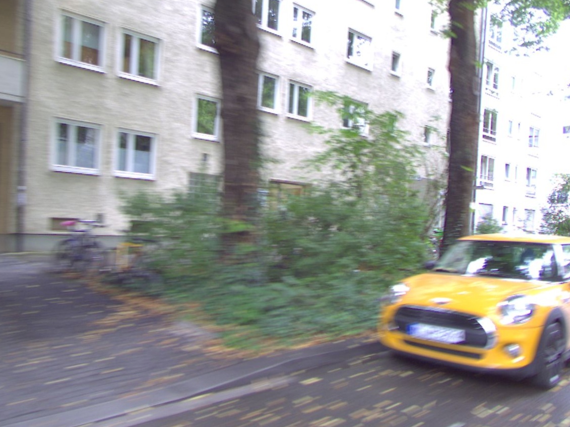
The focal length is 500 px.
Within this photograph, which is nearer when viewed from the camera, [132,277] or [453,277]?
[453,277]

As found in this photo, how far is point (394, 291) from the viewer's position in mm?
5711

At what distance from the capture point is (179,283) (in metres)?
7.67

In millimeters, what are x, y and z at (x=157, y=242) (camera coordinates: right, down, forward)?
(-2113, 462, 8095)

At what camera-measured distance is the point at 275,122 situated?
18.3 metres

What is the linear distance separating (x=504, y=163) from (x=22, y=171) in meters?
27.9

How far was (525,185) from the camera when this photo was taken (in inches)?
1337

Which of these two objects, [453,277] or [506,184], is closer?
[453,277]

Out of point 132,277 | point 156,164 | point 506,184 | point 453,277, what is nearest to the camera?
point 453,277

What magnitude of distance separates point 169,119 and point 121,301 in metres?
9.17

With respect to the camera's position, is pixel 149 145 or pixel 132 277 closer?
pixel 132 277

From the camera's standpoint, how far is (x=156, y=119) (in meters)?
14.9

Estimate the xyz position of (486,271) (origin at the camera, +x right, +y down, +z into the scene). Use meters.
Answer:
(2.21, 0.62, 5.77)

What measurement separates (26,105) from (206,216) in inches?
305

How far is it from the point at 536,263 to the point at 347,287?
2.78 metres

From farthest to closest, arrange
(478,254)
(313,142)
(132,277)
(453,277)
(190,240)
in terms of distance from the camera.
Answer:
1. (313,142)
2. (190,240)
3. (132,277)
4. (478,254)
5. (453,277)

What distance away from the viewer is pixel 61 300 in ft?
22.8

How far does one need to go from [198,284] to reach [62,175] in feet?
24.4

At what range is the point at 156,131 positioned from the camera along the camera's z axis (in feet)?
49.0

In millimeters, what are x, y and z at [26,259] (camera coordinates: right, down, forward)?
(-5909, 1002, 10885)

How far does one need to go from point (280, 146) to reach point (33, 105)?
8.82 meters

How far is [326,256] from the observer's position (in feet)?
24.8

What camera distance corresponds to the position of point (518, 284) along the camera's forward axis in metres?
5.24
